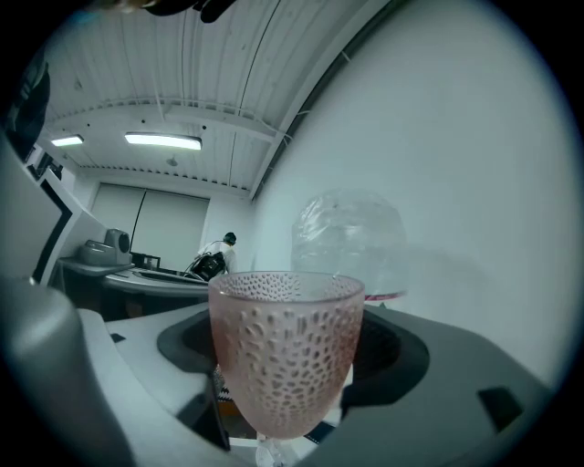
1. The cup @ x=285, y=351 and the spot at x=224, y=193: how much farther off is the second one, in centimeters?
289.4 centimeters
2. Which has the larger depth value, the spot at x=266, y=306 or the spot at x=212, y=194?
The spot at x=212, y=194
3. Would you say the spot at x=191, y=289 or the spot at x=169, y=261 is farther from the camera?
The spot at x=169, y=261
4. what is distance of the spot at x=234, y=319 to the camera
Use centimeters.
7.0 centimeters
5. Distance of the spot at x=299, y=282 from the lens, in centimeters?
13.1 centimeters
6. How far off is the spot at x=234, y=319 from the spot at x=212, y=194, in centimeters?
346.4 centimeters
